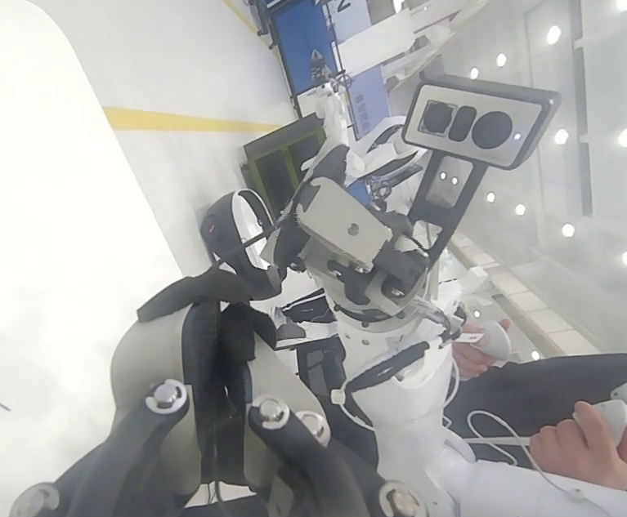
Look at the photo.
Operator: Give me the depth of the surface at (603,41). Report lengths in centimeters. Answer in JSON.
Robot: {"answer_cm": 573.9}
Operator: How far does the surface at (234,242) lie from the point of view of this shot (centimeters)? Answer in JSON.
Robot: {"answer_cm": 212.1}
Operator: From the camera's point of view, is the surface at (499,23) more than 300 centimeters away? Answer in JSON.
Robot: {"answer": true}
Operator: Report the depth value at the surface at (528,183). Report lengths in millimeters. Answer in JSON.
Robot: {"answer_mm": 7027}
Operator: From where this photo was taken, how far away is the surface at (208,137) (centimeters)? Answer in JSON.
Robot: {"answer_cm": 275.2}
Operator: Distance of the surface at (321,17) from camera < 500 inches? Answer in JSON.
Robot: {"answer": true}
